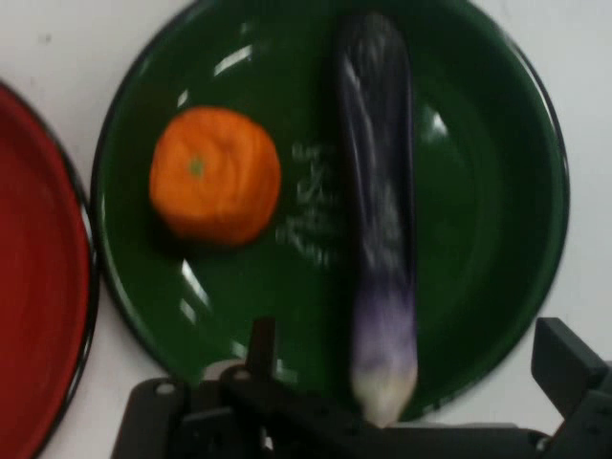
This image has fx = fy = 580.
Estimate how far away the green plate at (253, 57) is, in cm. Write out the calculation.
Physical span ~ 23.1 cm
Opposite edges: (94, 209), (568, 209)
Span in pixels = 568 - 94 = 474 px
Distance from the camera = focal length * physical span / span in pixels = 580 * 23.1 / 474 = 28.3 cm
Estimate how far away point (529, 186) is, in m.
0.295
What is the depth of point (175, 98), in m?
0.306
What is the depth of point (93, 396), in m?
0.305
